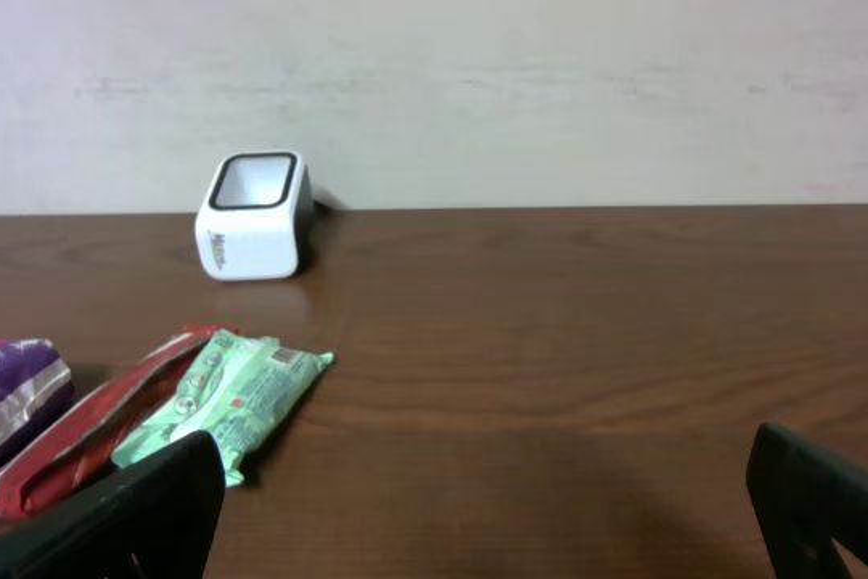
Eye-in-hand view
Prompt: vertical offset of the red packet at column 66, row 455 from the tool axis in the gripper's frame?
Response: Down: 0.122 m

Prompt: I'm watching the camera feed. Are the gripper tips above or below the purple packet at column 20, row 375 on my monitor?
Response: Below

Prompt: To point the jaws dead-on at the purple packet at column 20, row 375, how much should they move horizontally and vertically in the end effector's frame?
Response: Left: 0.275 m, then down: 0.105 m

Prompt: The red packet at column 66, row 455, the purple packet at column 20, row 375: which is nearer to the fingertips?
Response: The red packet

